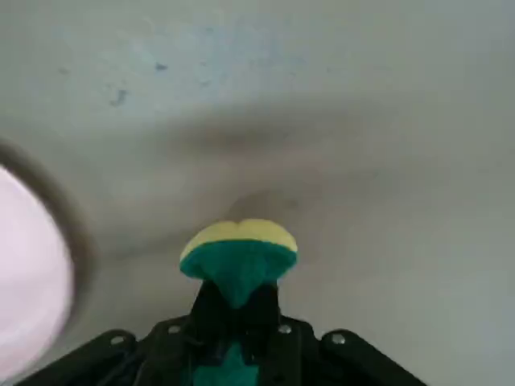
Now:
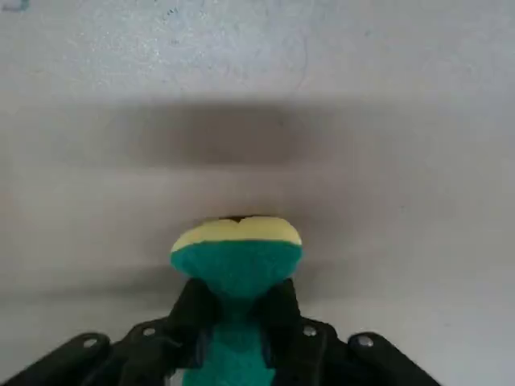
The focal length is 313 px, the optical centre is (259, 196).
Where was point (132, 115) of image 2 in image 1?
[194, 152]
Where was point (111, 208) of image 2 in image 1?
[189, 214]
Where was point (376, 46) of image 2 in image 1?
[337, 79]
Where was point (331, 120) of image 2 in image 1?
[318, 130]
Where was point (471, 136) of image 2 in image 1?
[412, 121]
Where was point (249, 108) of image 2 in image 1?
[265, 133]
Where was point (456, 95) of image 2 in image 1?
[395, 98]
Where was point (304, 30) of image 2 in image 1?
[291, 80]
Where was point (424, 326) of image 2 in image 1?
[413, 258]
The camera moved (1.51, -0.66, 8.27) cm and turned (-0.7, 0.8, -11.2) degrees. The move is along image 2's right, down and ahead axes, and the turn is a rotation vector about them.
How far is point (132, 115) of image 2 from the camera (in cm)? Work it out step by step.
Same point in image 1: (194, 152)
Lens distortion: small
Without the rotation = (194, 152) rotated by (0.7, -0.8, 11.2) degrees = (200, 136)
Parallax in x = 200 - 132 = 68 px
Pixels from centre = 200 - 259 = -59 px
Depth = (focal length * move right - pixels from centre * move ahead) / parallax = (313 * 1.51 - (-59) * 8.27) / 68 = (472.63 - (-487.93)) / 68 = 960.56 / 68 = 14.1 cm
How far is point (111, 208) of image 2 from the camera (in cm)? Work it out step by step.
Same point in image 1: (189, 214)
Lens distortion: small
Without the rotation = (189, 214) rotated by (0.7, -0.8, 11.2) degrees = (183, 196)
Parallax in x = 183 - 111 = 72 px
Pixels from centre = 183 - 259 = -76 px
Depth = (focal length * move right - pixels from centre * move ahead) / parallax = (313 * 1.51 - (-76) * 8.27) / 72 = (472.63 - (-628.52)) / 72 = 1101.15 / 72 = 15.3 cm
